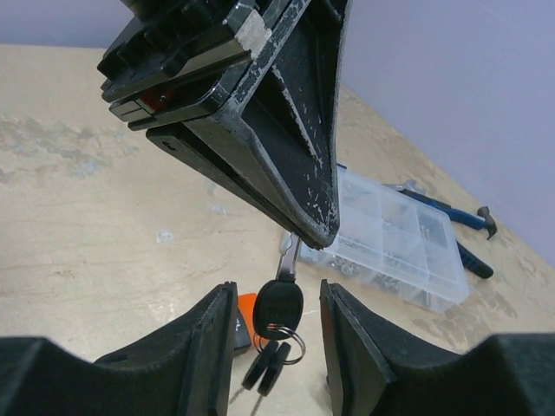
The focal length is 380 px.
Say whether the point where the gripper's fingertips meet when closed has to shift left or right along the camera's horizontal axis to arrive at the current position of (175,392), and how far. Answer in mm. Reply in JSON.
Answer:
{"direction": "left", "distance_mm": 17}

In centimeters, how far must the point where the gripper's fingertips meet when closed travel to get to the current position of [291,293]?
1.1

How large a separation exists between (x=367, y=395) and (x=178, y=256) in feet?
0.955

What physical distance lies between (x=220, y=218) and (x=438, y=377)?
0.352 m

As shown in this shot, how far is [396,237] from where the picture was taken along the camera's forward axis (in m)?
0.409

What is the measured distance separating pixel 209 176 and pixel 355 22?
2.347 feet

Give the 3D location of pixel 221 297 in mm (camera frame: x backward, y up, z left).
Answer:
(-110, -26, 16)

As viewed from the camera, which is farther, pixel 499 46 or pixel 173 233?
pixel 499 46

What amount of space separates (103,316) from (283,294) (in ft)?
0.608

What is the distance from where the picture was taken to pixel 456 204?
1.955 ft

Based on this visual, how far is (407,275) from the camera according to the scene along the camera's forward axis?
37.2 cm

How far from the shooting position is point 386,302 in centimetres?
39.1

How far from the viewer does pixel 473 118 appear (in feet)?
2.027

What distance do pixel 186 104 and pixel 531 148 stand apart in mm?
625

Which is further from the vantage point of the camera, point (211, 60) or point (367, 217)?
point (367, 217)

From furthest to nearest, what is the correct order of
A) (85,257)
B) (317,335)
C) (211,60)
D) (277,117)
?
(317,335) → (85,257) → (277,117) → (211,60)

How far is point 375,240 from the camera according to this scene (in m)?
0.390

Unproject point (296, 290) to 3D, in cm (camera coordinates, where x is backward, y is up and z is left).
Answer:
(-15.5, -3.4, -0.8)

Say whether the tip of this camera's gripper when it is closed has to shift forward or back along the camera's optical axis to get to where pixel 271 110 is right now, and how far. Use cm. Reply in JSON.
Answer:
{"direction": "back", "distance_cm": 2.6}

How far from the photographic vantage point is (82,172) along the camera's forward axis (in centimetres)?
36.6

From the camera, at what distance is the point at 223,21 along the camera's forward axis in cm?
8.0

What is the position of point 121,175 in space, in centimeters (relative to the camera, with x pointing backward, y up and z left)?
(-38.0, 3.2, 15.6)

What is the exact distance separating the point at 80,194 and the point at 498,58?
611mm

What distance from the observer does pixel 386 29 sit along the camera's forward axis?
2.288ft

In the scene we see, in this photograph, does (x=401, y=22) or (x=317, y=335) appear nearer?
(x=317, y=335)

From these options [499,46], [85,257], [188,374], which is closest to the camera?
[188,374]

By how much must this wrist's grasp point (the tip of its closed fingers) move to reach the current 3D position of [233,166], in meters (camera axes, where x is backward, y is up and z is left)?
(0.028, 0.041, 0.015)
